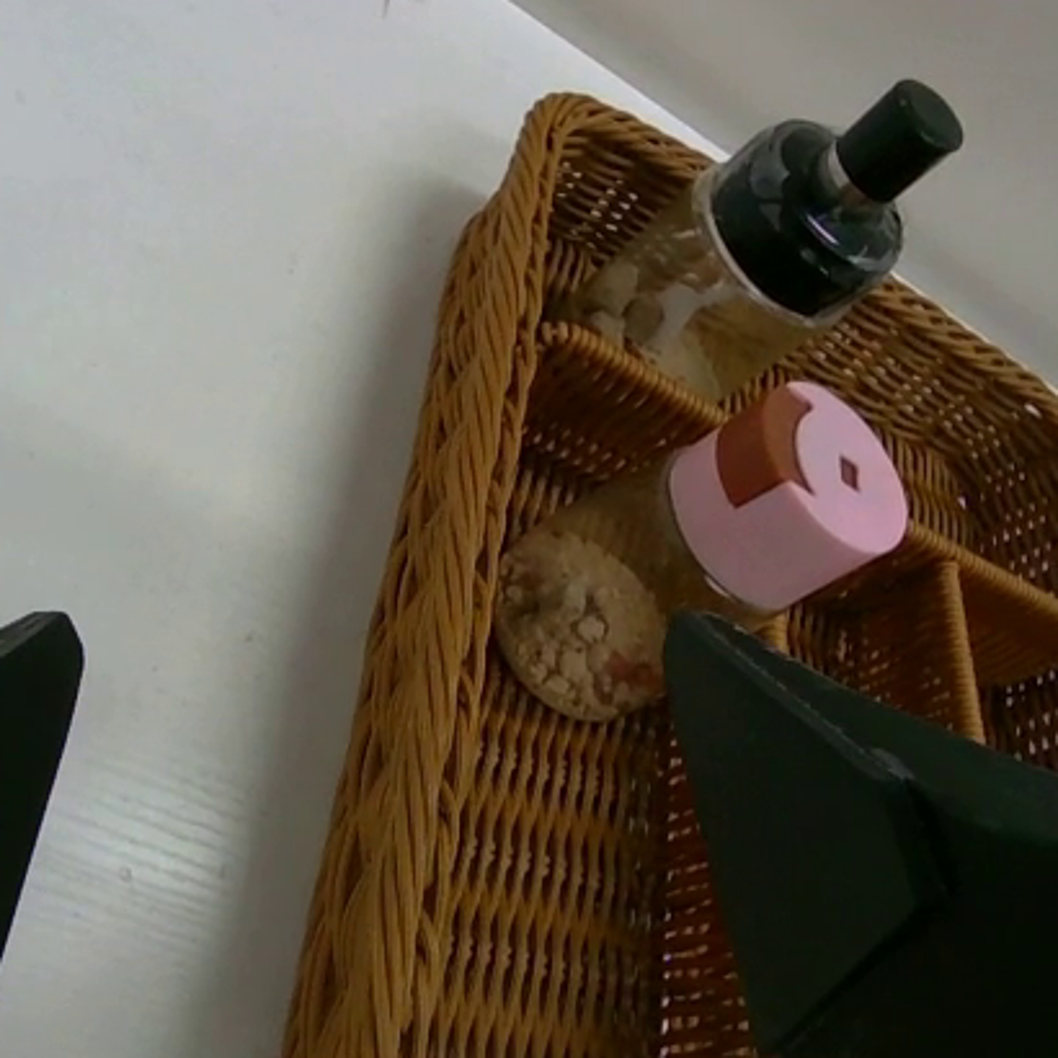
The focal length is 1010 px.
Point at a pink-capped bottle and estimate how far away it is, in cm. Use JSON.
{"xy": [754, 517], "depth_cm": 23.1}
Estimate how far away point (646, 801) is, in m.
0.30
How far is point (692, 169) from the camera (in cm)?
37.9
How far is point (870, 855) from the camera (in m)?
0.08
